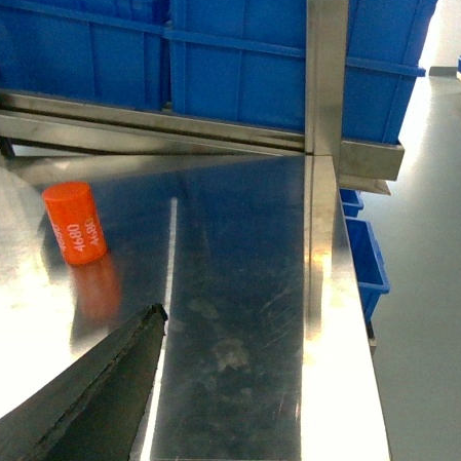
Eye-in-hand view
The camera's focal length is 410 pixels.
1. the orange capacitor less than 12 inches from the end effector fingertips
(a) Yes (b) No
b
